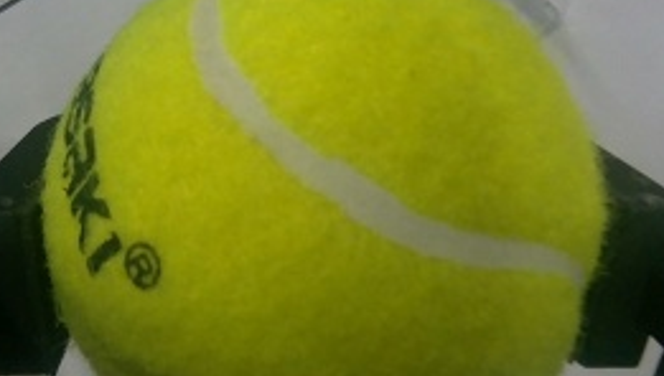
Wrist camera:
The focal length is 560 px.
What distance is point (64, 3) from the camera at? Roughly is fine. around 22 cm
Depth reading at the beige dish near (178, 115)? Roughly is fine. beige dish not found
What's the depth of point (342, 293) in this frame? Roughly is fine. around 5 cm
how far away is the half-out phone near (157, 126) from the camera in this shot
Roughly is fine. not in the image
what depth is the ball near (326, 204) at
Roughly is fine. around 5 cm
